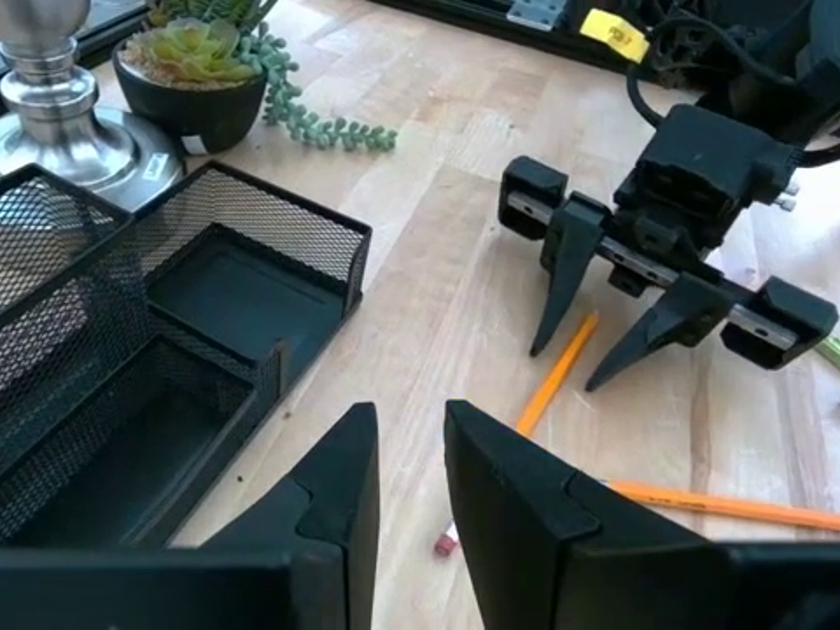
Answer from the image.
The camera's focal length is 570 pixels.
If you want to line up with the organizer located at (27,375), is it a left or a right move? Left
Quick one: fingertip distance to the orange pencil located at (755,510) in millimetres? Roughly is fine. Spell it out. Two hundred forty-two millimetres
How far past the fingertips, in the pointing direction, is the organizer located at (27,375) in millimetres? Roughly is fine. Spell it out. Eighty-three millimetres
